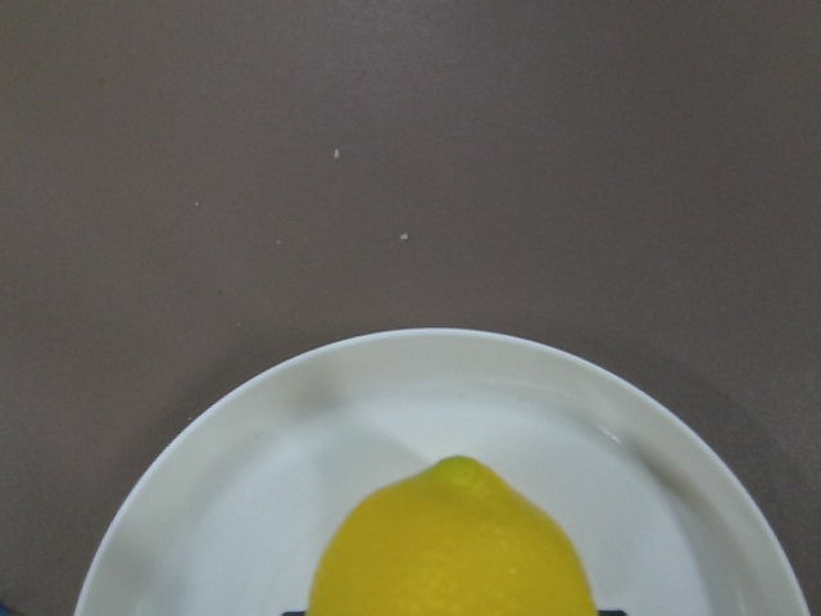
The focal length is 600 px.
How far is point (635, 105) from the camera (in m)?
0.183
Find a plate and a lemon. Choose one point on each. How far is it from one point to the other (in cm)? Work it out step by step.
Plate: pixel (223, 529), depth ≈ 16.2 cm
Lemon: pixel (445, 542), depth ≈ 12.5 cm
Offset across the image ≈ 5.9 cm
Depth offset = 16.2 - 12.5 = 3.7 cm
Total distance = √(offset across the image² + depth offset²) = √(5.9² + 3.7²) = 7.0 cm
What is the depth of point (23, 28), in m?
0.190
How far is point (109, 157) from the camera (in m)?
0.184
